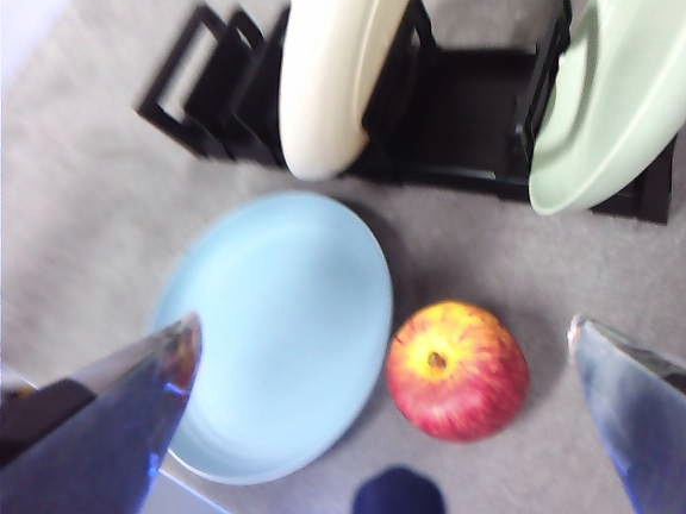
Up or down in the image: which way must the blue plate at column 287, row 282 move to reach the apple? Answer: down
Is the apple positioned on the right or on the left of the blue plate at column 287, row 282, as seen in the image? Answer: right
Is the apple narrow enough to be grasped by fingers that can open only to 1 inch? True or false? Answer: false
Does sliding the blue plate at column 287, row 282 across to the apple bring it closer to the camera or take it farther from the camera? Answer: closer
